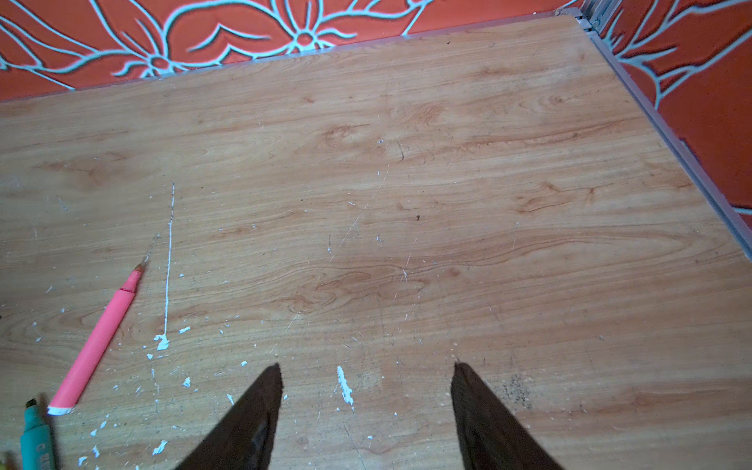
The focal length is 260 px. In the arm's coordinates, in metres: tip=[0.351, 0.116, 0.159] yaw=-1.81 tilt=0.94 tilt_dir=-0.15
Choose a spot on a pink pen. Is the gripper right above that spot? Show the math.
Pink pen: at (64, 402)
Where the gripper would land: (383, 372)
Offset right in the picture: about -0.267 m
Offset up in the picture: about -0.020 m
Picture right, in the arm's axes = (cos(yaw), sin(yaw)) = (cos(-1.81), sin(-1.81)) = (-0.237, -0.972)
Picture up, in the arm's axes = (-sin(yaw), cos(yaw)) = (0.972, -0.237)
Move = offset right * picture right + offset up * picture up = -0.267 * (-0.237, -0.972) + (-0.020) * (0.972, -0.237) = (0.044, 0.264) m
New position = tip + move = (0.351, 0.116) + (0.044, 0.264) = (0.395, 0.380) m
Length of the move = sqrt(0.044^2 + 0.264^2) = 0.268 m
Lined up (within 0.02 m)? 0.268 >= 0.02, so no
